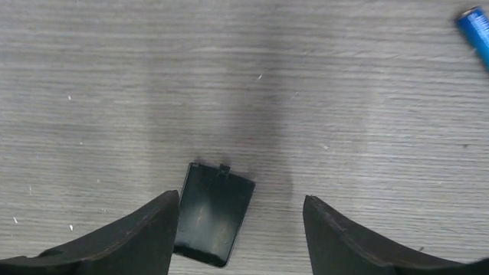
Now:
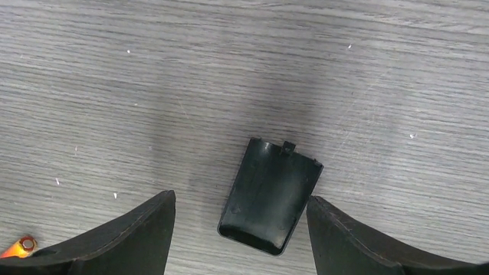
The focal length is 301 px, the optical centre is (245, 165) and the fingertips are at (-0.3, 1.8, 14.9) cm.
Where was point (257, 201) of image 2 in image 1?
[201, 219]
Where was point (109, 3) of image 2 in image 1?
[47, 58]
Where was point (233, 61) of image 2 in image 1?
[163, 98]
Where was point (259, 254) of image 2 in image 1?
[208, 267]
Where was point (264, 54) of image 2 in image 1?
[189, 90]
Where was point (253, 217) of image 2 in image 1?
[199, 234]
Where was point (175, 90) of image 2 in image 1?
[114, 127]
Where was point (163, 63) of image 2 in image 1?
[102, 105]
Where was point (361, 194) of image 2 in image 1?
[291, 202]
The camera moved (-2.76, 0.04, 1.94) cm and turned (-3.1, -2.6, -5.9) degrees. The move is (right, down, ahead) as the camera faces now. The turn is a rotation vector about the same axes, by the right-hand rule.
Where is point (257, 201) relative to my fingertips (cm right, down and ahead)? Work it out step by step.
Same point in image 1: (201, 219)
Lens distortion: small
Corrected for the turn = (201, 219) rotated by (3.1, 2.6, 5.9) degrees = (211, 198)
Disparity in x = 211 - 257 = -46 px
Pixels from centre = 211 - 245 = -34 px
Depth = (focal length × move right - pixels from centre × move ahead) / disparity = (301 × (-2.76) - (-34) × 1.94) / (-46) = (-830.76 - (-65.96)) / (-46) = -764.8 / (-46) = 16.6 cm
Right of the camera = (x - centre x) × depth / focal length = (257 - 245) × 16.6 / 301 = 0.7 cm
Down from the camera = (y - centre y) × depth / focal length = (201 - 165) × 16.6 / 301 = 2.0 cm
From the fingertips = (right, down, depth) - fingertips = (0.7, 2.0, 16.6) - (-0.3, 1.8, 14.9) = (1.0, 0.2, 1.7) cm
If I closed now, would that point be between the fingertips? maybe
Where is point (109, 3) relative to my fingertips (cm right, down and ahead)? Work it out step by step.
Same point in image 1: (47, 58)
Lens distortion: small
Corrected for the turn = (47, 58) rotated by (3.1, 2.6, 5.9) degrees = (74, 23)
Disparity in x = 74 - 109 = -35 px
Pixels from centre = 74 - 245 = -171 px
Depth = (focal length × move right - pixels from centre × move ahead) / disparity = (301 × (-2.76) - (-171) × 1.94) / (-35) = (-830.76 - (-331.74)) / (-35) = -499.02 / (-35) = 14.3 cm
Right of the camera ≈ -6.6 cm
Down from the camera ≈ -7.8 cm
From the fingertips = (right, down, depth) - fingertips = (-6.6, -7.8, 14.3) - (-0.3, 1.8, 14.9) = (-6.3, -9.6, -0.6) cm
If I closed now, would that point be between the fingertips? no
